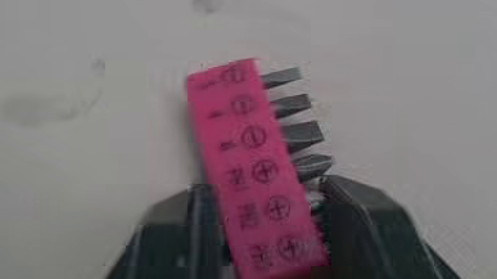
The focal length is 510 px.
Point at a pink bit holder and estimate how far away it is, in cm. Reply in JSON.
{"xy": [249, 157], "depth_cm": 9.7}
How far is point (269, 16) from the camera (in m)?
0.131
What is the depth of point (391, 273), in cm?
6.4
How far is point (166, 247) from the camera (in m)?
0.070
